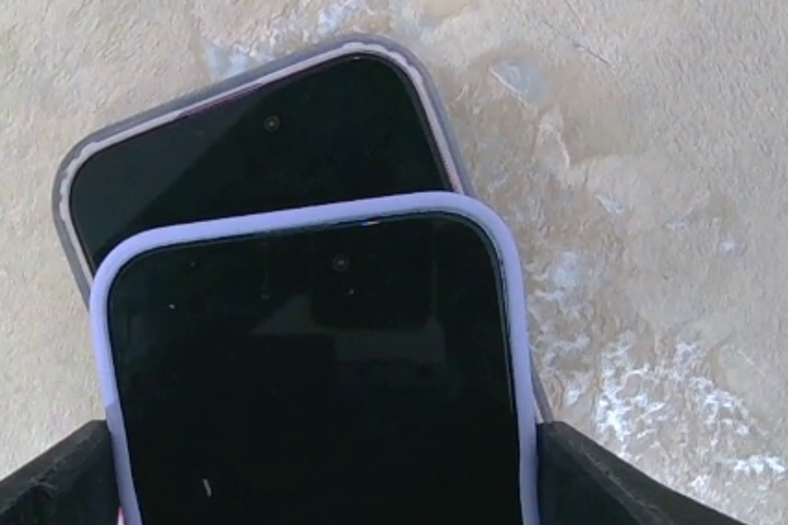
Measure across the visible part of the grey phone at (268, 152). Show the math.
Real span ≈ 7.9 cm
Opposite edges: (54, 216), (440, 102)
Span in pixels = sqrt((440 - 54)^2 + (216 - 102)^2) = 402 px
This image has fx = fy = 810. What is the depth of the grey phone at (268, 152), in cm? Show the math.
Depth = focal length * real span / span in pixels = 810 * 7.9 / 402 = 15.9 cm
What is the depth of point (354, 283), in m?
0.137
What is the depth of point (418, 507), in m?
0.139
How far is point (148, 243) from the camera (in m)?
0.136
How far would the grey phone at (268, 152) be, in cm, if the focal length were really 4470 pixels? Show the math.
Depth = focal length * real span / span in pixels = 4470 * 7.9 / 402 = 87.8 cm
